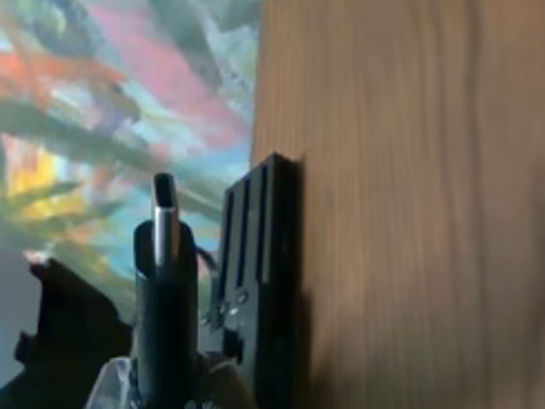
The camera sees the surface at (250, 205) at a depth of 503 millimetres.
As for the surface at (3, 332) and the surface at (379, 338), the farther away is the surface at (379, 338).
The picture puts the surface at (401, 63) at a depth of 459 millimetres.
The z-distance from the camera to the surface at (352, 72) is 503 millimetres.
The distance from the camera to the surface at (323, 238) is 451 millimetres.
